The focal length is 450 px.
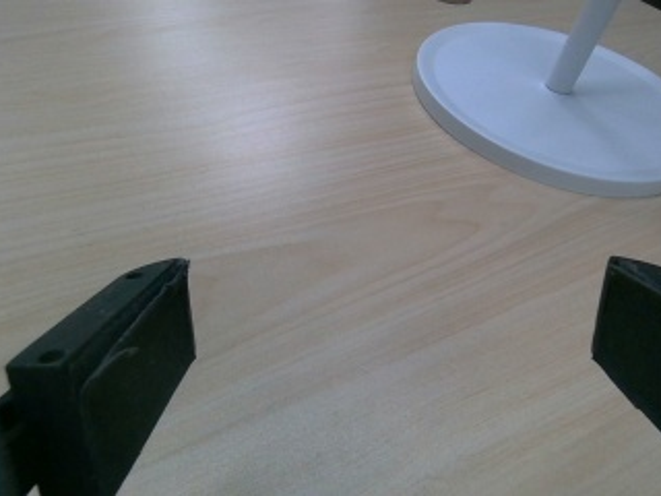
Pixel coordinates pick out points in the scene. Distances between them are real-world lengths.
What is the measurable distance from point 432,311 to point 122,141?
18.6cm

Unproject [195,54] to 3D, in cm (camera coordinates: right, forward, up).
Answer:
(-9.4, 31.4, 13.4)

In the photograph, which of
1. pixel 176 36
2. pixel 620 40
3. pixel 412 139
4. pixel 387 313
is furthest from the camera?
pixel 620 40

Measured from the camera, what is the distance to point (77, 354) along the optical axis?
0.063 metres

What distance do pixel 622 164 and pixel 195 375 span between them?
0.864ft

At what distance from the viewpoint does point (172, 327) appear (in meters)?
0.084

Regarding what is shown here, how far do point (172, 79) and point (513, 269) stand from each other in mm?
236

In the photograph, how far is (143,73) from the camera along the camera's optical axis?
0.293 metres

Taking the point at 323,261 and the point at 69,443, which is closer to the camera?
the point at 69,443

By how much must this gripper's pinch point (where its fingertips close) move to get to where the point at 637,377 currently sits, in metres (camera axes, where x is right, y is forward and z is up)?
(0.040, -0.036, -0.016)

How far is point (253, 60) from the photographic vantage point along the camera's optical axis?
0.317 meters

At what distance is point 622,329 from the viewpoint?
3.15 inches

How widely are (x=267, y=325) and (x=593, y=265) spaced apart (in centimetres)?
16.4

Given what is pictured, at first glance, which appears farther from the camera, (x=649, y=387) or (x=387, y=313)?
(x=387, y=313)

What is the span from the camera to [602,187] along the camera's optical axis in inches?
9.91

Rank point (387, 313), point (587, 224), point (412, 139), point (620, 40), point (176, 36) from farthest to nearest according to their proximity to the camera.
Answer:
point (620, 40) → point (176, 36) → point (412, 139) → point (587, 224) → point (387, 313)

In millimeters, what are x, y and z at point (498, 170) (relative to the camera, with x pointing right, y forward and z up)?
(100, 262, 46)

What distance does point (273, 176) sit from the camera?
0.785 feet

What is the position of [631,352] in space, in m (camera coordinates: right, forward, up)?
(0.054, 0.078, -0.019)

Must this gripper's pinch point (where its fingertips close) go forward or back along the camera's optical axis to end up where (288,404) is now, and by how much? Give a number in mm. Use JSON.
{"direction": "forward", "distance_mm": 48}

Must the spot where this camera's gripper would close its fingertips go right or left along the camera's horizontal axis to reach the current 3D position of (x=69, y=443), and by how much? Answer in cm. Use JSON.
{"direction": "left", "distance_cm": 5.0}

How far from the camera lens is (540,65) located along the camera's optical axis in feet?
1.103

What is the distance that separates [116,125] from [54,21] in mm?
139

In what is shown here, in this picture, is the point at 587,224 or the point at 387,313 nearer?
the point at 387,313

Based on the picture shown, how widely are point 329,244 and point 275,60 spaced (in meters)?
0.175

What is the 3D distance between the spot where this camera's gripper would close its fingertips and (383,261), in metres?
0.096

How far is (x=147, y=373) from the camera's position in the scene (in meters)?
0.078
